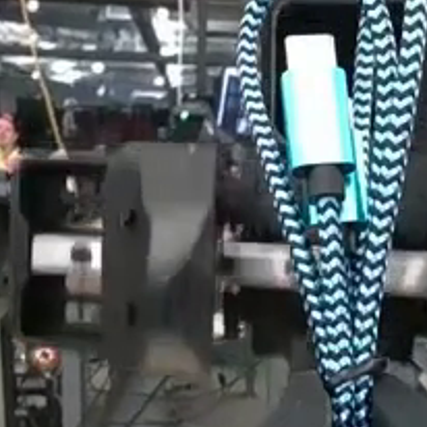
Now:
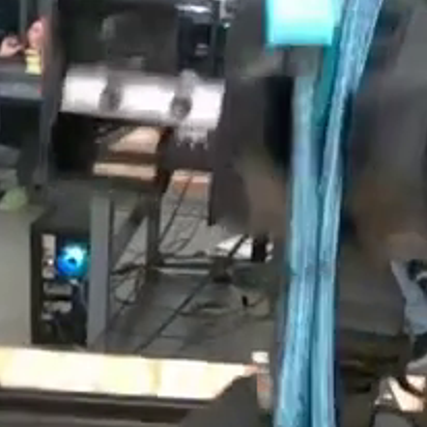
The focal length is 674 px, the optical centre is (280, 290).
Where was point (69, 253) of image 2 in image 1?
[41, 349]
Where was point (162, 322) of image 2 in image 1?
[137, 409]
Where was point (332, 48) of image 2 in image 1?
moved
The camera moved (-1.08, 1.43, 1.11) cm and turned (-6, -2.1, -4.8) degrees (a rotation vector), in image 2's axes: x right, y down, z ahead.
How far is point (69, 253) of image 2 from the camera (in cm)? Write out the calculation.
Same point in image 1: (41, 349)
Lens distortion: small
Without the rotation = (41, 349) rotated by (6, 2.1, 4.8) degrees = (68, 259)
Disparity in y = 259 - 253 = 6 px, too small to triangulate
Depth ≈ 243.8 cm
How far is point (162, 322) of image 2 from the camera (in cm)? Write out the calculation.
Same point in image 1: (137, 409)
Lens distortion: small
Without the rotation = (137, 409) rotated by (6, 2.1, 4.8) degrees = (158, 326)
Disparity in x = 158 - 162 = -4 px, too small to triangulate
Depth ≈ 253.0 cm
